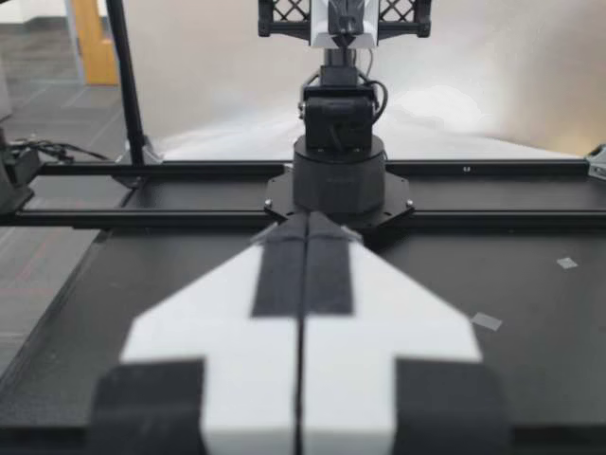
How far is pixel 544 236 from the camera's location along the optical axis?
2.521ft

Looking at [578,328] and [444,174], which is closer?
[578,328]

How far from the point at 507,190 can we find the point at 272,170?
1.200 feet

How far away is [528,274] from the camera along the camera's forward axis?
0.691 meters

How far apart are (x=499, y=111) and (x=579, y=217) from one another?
325 millimetres

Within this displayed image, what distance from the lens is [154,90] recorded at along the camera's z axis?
1009 millimetres

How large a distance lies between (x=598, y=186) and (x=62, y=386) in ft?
2.519

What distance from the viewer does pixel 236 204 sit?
0.898 m

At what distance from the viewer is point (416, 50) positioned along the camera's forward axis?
3.302 feet

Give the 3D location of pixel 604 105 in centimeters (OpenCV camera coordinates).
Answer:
(51.4, -22.0, 101.6)

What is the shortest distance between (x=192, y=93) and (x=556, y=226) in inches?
24.00

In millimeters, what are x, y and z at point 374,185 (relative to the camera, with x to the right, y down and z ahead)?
(93, -63, 756)

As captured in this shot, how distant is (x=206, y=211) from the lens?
831mm

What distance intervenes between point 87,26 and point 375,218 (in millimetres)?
3975

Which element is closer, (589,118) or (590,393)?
(590,393)

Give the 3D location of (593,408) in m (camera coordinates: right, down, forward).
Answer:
(0.249, 0.146, 0.511)

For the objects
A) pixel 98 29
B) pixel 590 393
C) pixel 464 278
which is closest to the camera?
pixel 590 393

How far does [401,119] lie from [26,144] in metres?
0.641

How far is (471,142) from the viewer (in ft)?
3.410

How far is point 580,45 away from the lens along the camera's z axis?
974 mm

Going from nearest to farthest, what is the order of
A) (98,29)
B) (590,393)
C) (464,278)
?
(590,393) < (464,278) < (98,29)

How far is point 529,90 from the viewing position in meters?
1.020
